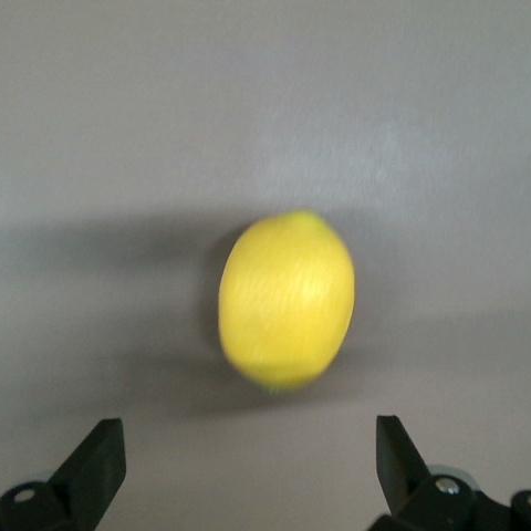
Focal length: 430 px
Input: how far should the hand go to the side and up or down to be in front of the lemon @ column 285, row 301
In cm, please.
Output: 1.4 cm to the right, 4.4 cm up
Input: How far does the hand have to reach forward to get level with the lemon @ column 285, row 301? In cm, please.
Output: 2.0 cm
